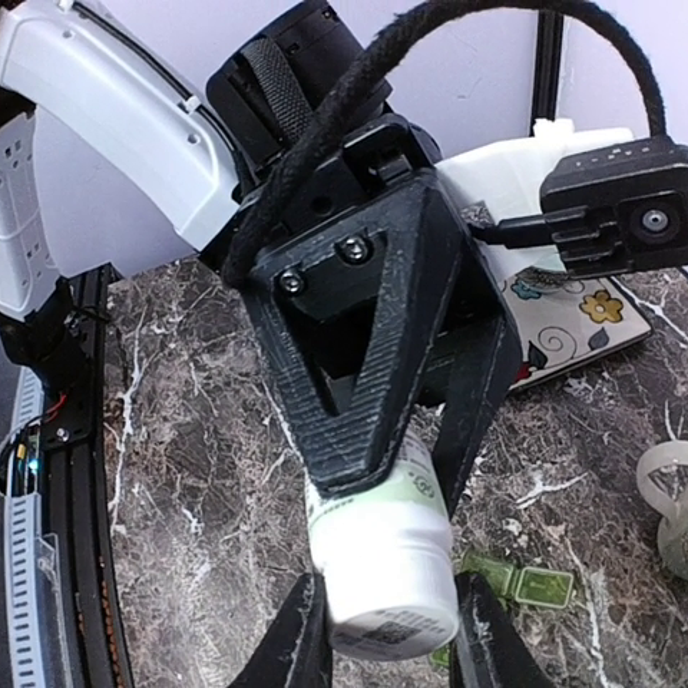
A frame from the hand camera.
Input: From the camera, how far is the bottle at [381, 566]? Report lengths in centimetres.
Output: 8.3
